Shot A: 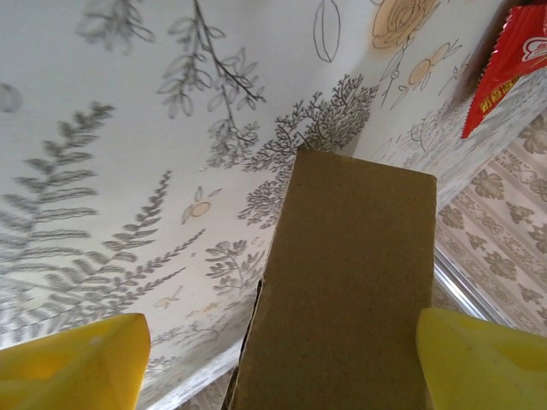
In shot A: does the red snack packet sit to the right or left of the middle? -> right
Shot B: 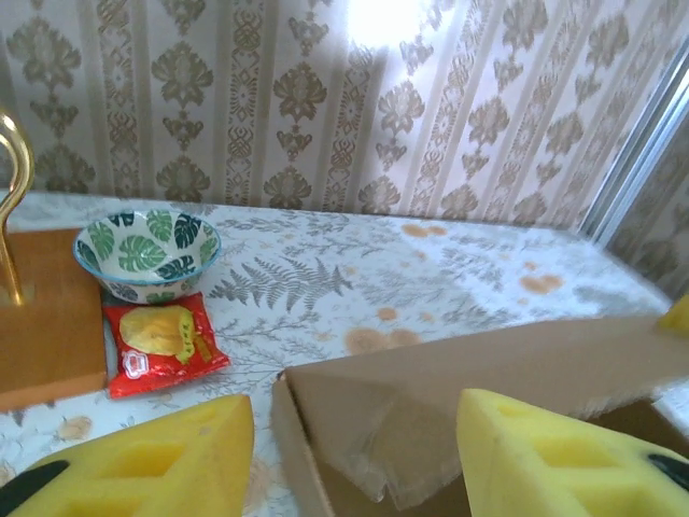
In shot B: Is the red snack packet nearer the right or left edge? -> left
